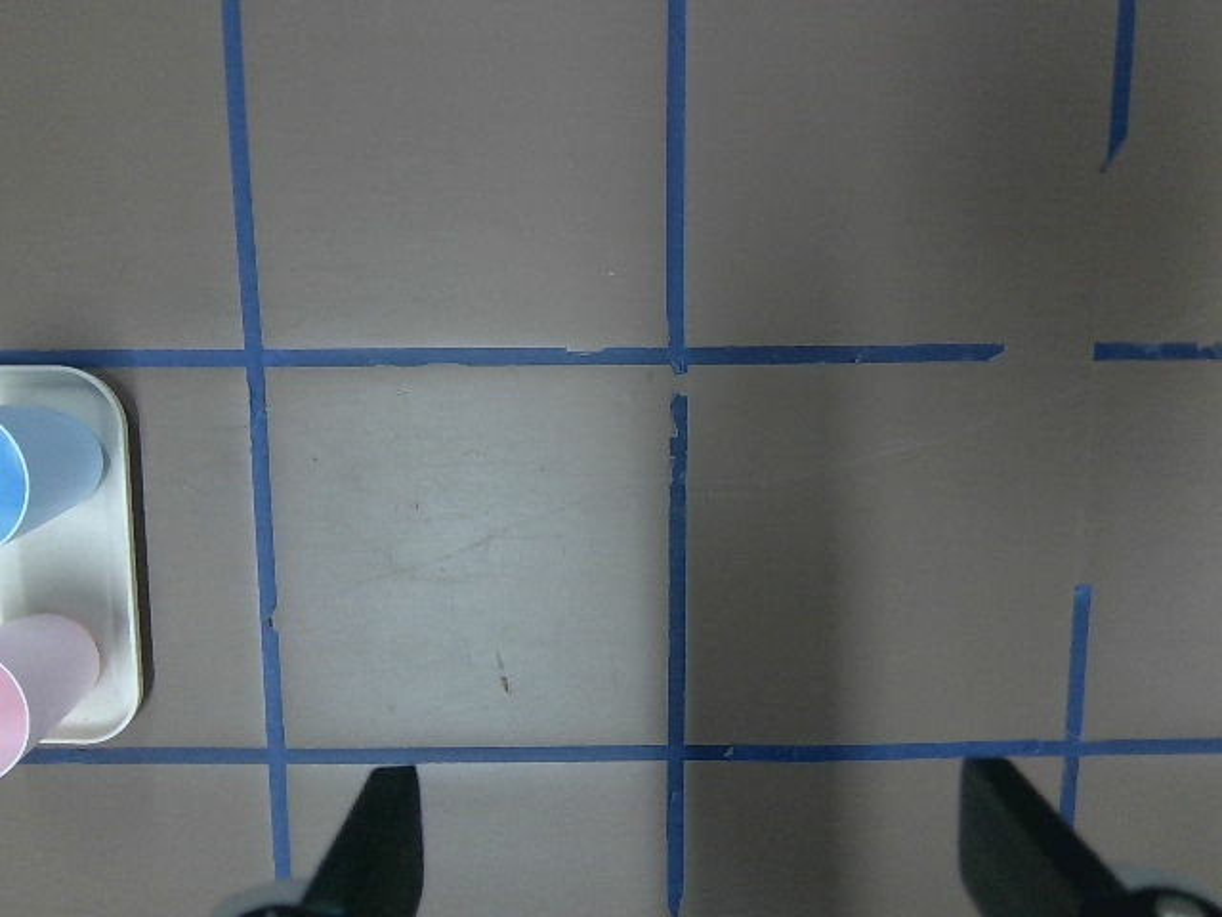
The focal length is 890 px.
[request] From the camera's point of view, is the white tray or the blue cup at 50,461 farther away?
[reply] The white tray.
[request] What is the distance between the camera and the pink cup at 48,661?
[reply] 471 millimetres.
